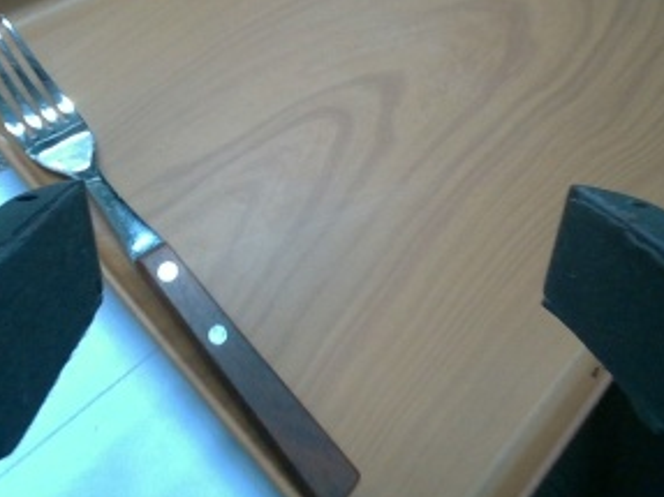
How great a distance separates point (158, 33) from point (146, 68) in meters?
0.020

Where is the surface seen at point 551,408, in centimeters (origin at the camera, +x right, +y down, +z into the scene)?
(7.7, 5.6, 18.2)

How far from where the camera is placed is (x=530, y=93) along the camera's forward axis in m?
0.247

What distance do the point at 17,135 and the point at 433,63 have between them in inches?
7.09

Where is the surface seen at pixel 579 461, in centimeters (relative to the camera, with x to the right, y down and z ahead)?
(8.3, 7.2, 17.5)

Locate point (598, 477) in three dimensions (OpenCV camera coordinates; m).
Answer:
(0.089, 0.077, 0.175)

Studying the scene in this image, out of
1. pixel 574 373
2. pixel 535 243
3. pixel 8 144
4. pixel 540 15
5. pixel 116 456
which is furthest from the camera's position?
pixel 540 15

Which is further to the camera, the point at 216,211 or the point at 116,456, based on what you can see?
the point at 216,211

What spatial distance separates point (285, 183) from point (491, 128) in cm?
10.1

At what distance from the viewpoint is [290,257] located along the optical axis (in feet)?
0.598

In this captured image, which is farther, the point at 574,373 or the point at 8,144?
the point at 574,373

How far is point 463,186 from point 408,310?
6.3cm

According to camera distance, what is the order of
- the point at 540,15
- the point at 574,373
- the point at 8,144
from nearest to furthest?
1. the point at 8,144
2. the point at 574,373
3. the point at 540,15

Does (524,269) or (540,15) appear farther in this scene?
(540,15)

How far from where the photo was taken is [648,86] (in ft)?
0.889

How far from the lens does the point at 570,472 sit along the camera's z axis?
17.3 cm

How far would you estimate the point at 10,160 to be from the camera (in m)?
0.163

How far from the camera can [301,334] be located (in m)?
0.172

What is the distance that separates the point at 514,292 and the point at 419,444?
0.234ft

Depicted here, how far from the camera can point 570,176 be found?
23.2cm

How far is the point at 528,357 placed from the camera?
0.623 ft

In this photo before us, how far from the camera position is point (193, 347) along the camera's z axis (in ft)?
0.523

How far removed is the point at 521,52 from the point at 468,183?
0.296 ft
